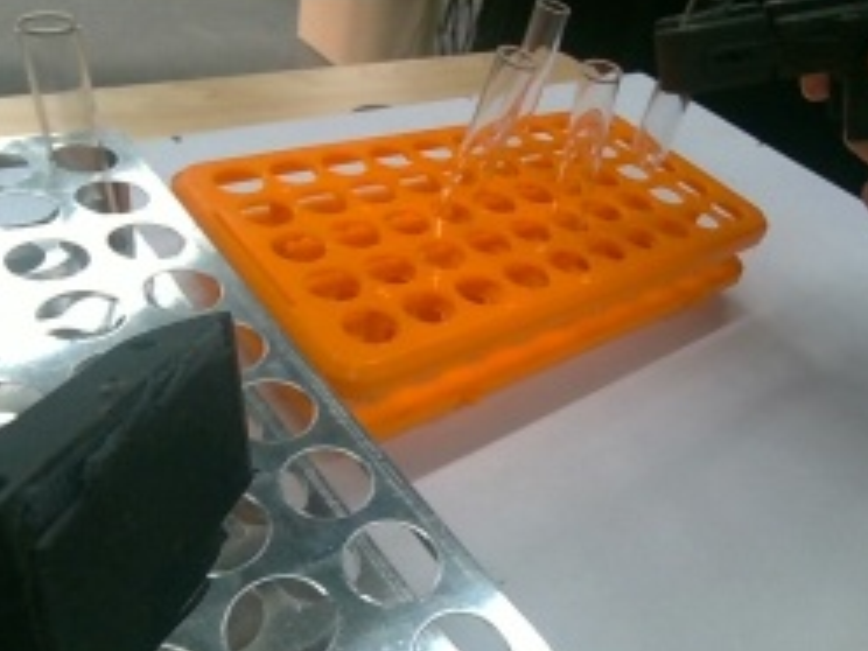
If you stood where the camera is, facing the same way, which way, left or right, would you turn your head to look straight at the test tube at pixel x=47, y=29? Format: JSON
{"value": "left"}
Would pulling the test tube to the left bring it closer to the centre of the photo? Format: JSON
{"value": "no"}
